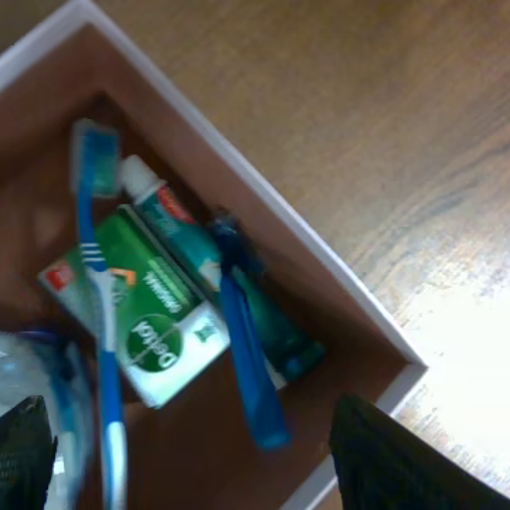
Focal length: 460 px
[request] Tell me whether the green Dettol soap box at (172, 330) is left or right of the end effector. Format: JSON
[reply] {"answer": "left"}
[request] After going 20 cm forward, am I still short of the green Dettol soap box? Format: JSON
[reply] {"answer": false}
